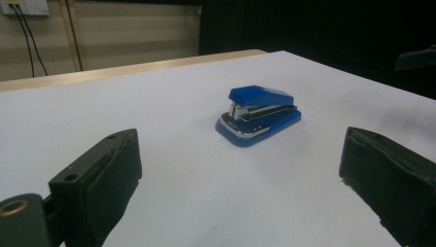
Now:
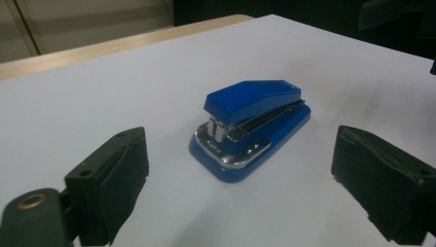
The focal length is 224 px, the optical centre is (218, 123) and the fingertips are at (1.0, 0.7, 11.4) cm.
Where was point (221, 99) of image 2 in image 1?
[239, 91]
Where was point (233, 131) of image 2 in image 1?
[245, 116]
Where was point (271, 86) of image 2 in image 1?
[273, 91]
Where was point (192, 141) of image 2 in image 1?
[218, 122]
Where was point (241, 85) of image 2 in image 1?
[251, 87]
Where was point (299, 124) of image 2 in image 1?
[291, 121]
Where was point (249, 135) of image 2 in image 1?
[255, 119]
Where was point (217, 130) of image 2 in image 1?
[235, 112]
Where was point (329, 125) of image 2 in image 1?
[315, 125]
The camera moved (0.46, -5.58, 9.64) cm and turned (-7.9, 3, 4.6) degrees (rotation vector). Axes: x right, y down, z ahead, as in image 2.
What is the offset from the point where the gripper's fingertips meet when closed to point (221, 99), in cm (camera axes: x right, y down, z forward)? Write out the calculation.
Same point in image 1: (239, 91)
Lens distortion: small
Corrected for the turn = (239, 91) rotated by (7.9, -3, -4.6) degrees = (224, 58)
Shift in y = 58 - 99 = -41 px
Pixels from centre = 58 - 123 = -65 px
Depth = (focal length * move down - pixels from centre * move ahead) / shift = (224 * (-5.58) - (-65) * 9.64) / (-41) = (-1249.92 - (-626.6)) / (-41) = -623.32 / (-41) = 15.2 cm
Right of the camera = (x - centre x) * depth / focal length = (221 - 218) * 15.2 / 224 = 0.2 cm
Down from the camera = (y - centre y) * depth / focal length = (99 - 123) * 15.2 / 224 = -1.6 cm
From the fingertips = (right, down, depth) - fingertips = (0.2, -1.6, 15.2) - (1.0, 0.7, 11.4) = (-0.8, -2.3, 3.8) cm
Is that point where the fingertips would close? no
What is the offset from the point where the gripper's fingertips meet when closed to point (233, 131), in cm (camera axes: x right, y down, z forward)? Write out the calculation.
Same point in image 1: (245, 116)
Lens distortion: small
Corrected for the turn = (245, 116) rotated by (7.9, -3, -4.6) degrees = (232, 83)
Shift in y = 83 - 131 = -48 px
Pixels from centre = 83 - 123 = -40 px
Depth = (focal length * move down - pixels from centre * move ahead) / shift = (224 * (-5.58) - (-40) * 9.64) / (-48) = (-1249.92 - (-385.6)) / (-48) = -864.32 / (-48) = 18.0 cm
Right of the camera = (x - centre x) * depth / focal length = (233 - 218) * 18.0 / 224 = 1.2 cm
Down from the camera = (y - centre y) * depth / focal length = (131 - 123) * 18.0 / 224 = 0.6 cm
From the fingertips = (right, down, depth) - fingertips = (1.2, 0.6, 18.0) - (1.0, 0.7, 11.4) = (0.2, -0.1, 6.6) cm
Is that point where the fingertips would close? no
